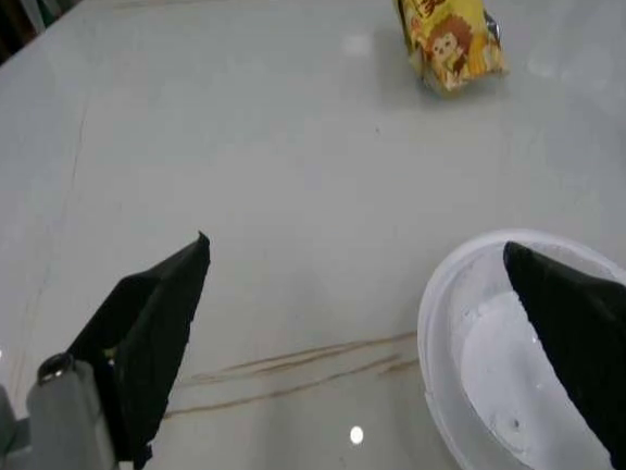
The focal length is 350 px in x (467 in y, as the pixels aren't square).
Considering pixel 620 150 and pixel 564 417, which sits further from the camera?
pixel 620 150

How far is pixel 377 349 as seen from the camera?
154 millimetres

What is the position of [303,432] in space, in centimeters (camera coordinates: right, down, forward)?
(-0.4, 5.9, 13.9)

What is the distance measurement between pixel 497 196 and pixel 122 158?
0.243 m

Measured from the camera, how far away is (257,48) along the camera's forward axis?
1.021ft

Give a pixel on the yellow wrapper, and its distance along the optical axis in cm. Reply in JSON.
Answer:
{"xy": [449, 34], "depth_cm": 23.7}

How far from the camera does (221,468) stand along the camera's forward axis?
0.135 meters

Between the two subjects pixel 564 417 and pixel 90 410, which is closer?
pixel 90 410

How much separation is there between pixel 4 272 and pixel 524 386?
27.0 centimetres

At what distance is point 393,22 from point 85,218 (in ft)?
0.882

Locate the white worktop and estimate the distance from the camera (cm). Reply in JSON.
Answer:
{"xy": [246, 199], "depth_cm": 21.2}

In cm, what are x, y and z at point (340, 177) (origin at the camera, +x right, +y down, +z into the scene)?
(1.7, -2.6, 21.4)

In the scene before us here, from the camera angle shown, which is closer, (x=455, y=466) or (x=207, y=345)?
(x=455, y=466)

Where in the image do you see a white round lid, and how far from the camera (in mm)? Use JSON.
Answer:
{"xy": [485, 362], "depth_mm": 146}

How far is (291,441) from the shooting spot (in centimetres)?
13.7

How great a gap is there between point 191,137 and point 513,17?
0.276 meters

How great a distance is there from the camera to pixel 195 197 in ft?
0.713

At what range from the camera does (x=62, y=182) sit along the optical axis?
0.238 meters

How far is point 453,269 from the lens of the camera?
0.546 ft

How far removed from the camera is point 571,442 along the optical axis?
0.127m
